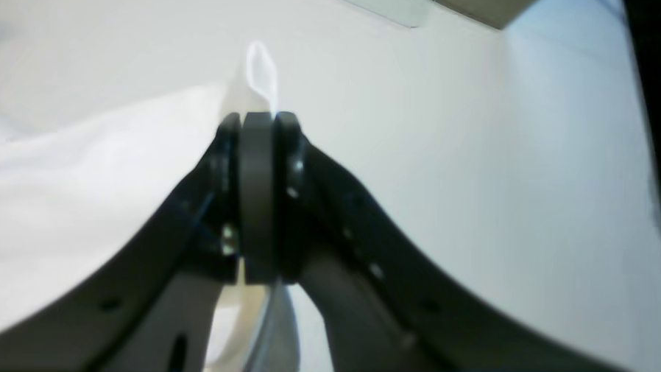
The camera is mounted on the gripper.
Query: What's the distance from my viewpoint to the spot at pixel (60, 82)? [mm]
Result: 281
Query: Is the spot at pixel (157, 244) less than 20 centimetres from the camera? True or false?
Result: True
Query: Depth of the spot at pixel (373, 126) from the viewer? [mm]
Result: 382
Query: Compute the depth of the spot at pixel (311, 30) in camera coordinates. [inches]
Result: 15.4
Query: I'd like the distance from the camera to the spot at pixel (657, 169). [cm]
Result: 53.7
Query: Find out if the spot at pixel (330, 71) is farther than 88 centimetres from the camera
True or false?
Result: False
